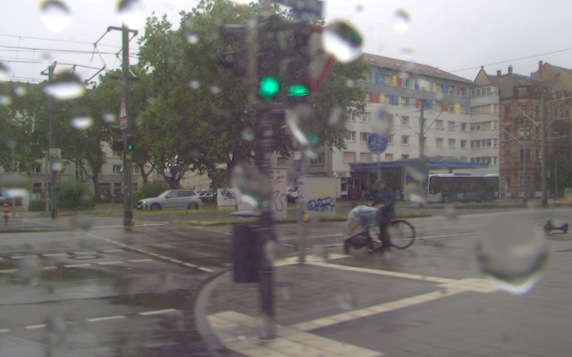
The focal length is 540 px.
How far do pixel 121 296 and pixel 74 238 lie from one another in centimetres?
882

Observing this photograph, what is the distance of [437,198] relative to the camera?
5525 centimetres

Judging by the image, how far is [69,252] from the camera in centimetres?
1285

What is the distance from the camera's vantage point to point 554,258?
35.4 ft

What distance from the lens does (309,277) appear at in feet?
30.4

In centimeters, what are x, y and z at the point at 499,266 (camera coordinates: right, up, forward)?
(390, -154, 995)

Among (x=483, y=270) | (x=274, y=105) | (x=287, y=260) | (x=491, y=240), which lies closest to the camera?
(x=274, y=105)

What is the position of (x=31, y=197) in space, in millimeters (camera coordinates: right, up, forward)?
(-20575, -1514, 43339)

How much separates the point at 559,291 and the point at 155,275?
21.5 ft

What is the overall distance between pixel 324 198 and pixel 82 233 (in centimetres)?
1033

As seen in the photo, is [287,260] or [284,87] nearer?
[284,87]

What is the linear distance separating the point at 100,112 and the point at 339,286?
67808 millimetres

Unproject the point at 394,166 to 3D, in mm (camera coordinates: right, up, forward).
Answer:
(13931, 1401, 70132)

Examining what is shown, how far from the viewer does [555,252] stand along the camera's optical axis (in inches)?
480

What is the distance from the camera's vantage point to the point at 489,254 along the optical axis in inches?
471

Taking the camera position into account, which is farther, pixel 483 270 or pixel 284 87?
pixel 483 270

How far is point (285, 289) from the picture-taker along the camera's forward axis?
327 inches

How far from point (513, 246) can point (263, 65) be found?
11048 mm

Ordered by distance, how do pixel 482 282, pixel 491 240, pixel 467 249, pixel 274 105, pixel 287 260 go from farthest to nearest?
pixel 491 240, pixel 467 249, pixel 287 260, pixel 482 282, pixel 274 105

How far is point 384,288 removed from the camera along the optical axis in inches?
323

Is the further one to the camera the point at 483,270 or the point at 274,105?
the point at 483,270

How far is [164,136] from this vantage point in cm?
5485

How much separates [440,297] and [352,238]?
538 centimetres
